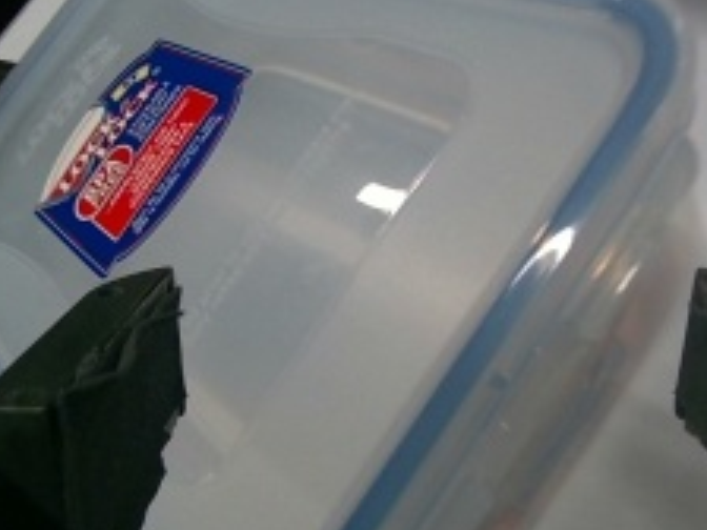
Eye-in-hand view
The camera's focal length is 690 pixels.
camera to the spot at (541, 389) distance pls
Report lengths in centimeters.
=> 9.8 centimeters from the camera.
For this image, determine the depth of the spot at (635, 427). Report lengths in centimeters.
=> The camera is 13.5 centimeters from the spot at (635, 427).
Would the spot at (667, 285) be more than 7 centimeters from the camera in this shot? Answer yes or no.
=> yes
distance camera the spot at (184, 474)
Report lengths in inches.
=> Depth: 4.1 inches.
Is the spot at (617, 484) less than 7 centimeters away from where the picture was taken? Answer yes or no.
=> no
